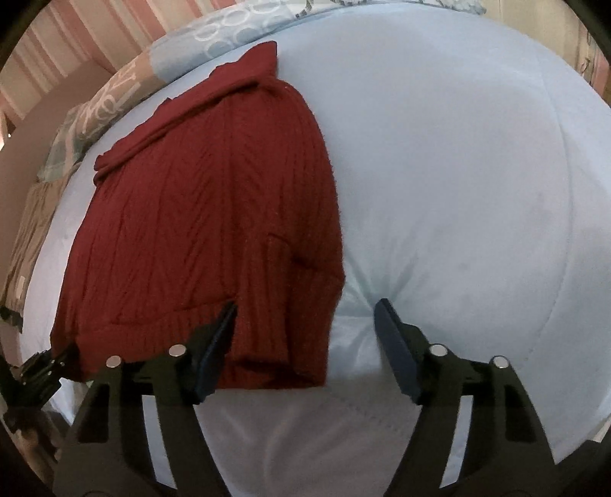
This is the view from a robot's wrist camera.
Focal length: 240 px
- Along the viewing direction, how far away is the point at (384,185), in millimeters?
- approx. 152mm
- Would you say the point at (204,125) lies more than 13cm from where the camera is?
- yes
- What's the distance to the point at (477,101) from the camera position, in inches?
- approx. 6.6in
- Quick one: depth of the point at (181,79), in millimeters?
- approx. 535mm
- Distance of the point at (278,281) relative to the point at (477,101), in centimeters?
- approx. 27.0cm
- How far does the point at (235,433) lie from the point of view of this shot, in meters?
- approx. 0.104m
